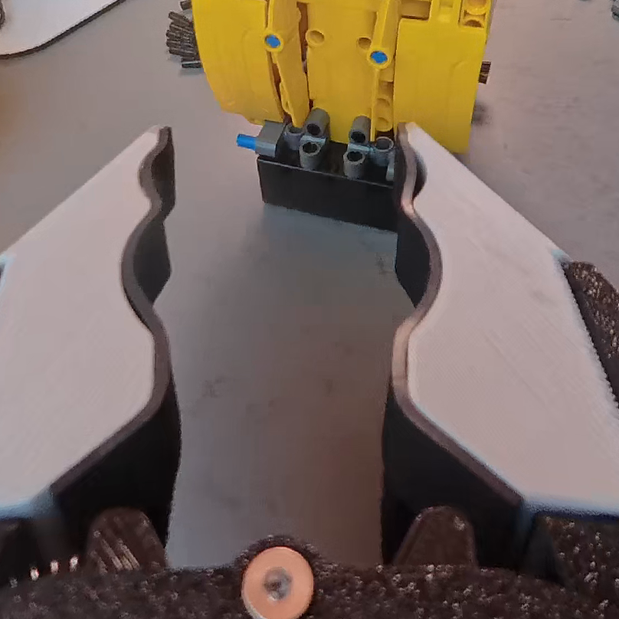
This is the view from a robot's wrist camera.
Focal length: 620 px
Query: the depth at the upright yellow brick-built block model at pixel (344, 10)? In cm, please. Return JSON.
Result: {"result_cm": 17.2}
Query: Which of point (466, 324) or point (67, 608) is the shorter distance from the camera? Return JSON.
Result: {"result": "point (67, 608)"}
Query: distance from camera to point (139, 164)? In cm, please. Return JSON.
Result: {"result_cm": 11.4}
